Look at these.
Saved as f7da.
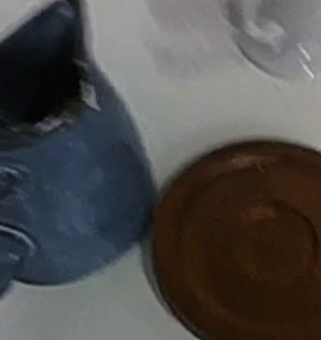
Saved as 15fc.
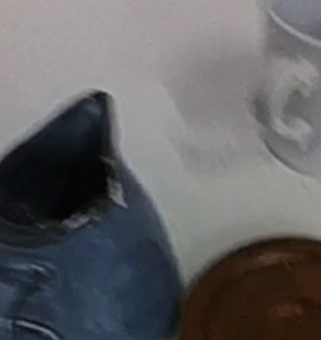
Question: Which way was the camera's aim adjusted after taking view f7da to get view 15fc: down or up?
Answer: up

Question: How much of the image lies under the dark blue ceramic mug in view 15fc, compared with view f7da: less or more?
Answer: less

